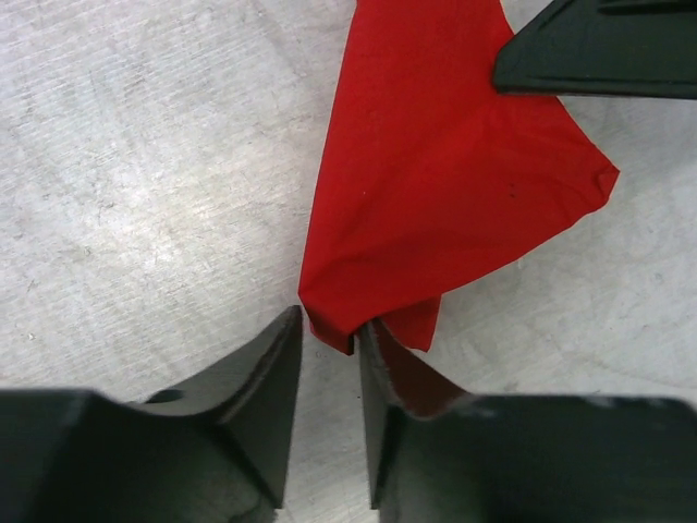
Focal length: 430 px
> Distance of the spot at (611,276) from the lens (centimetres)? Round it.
Approximately 18cm.
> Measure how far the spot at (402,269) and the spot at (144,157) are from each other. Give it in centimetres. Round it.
approx 11cm
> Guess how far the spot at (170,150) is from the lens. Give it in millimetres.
Maybe 161mm.
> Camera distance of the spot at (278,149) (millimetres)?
I'd estimate 164mm.
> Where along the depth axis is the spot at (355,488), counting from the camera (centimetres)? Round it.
18cm or so.
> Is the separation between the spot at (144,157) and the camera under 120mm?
Nope.
